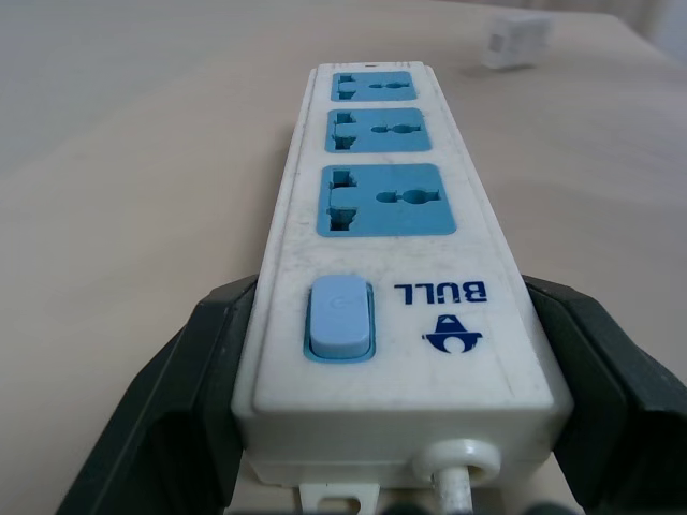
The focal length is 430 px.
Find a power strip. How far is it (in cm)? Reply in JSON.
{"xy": [389, 259], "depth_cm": 9.2}
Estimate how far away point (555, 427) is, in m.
0.07
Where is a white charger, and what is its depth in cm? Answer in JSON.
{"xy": [515, 41], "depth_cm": 29.7}
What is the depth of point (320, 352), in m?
0.07
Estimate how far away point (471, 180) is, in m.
0.12
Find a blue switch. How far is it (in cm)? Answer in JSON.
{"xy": [340, 315], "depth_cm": 7.7}
